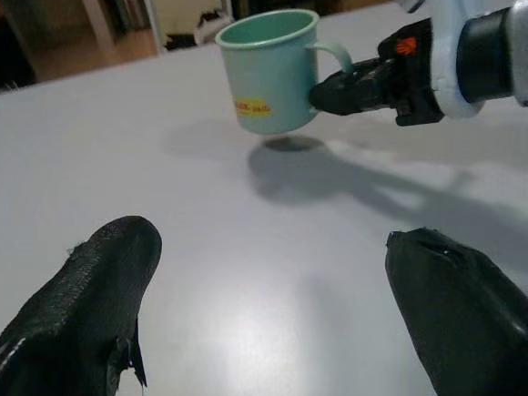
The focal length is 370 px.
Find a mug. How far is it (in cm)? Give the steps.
Location: (269, 69)
Edge pixels: (230, 85), (346, 53)
Apparent size = sqrt((346 - 230)^2 + (85 - 53)^2) = 120 px
Actual size ≈ 9.8 cm
Depth = focal length * actual size / apparent size = 370 * 9.8 / 120 = 30.2 cm
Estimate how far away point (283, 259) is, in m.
0.250
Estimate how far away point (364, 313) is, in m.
0.211
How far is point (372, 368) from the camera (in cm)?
18.9
